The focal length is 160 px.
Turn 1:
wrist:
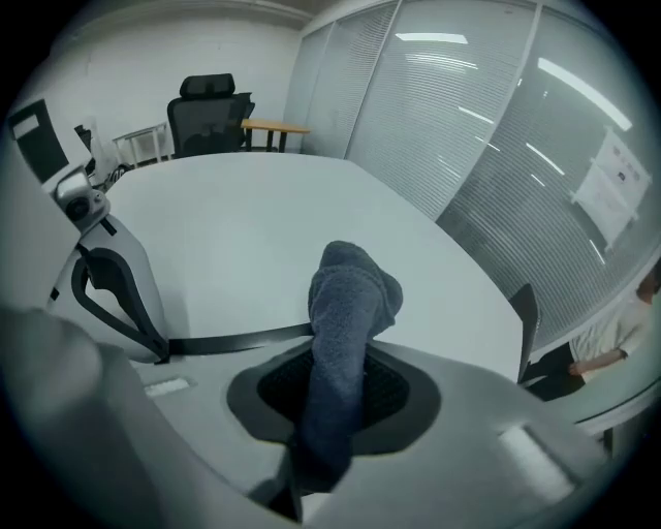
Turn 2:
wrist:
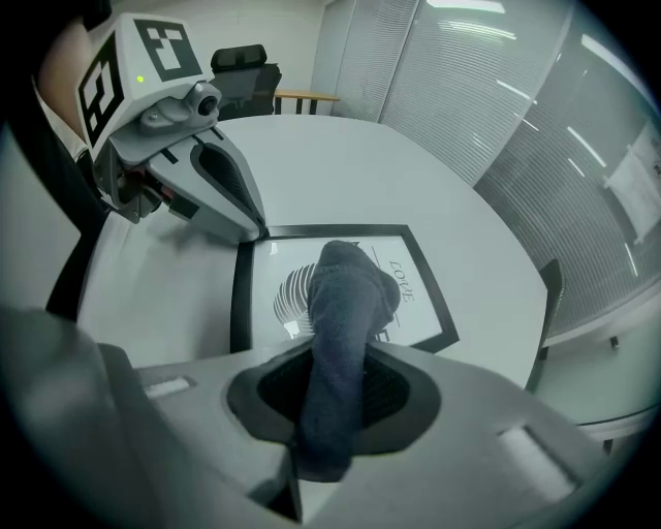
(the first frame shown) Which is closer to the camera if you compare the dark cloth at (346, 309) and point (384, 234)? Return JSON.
{"result": "dark cloth at (346, 309)"}
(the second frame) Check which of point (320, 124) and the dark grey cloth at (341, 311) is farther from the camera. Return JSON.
{"result": "point (320, 124)"}
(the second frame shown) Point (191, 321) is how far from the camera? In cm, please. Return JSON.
{"result_cm": 10.0}
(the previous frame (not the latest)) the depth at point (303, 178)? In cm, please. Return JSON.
{"result_cm": 41.2}
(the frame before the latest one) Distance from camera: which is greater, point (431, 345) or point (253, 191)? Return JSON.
{"result": "point (253, 191)"}
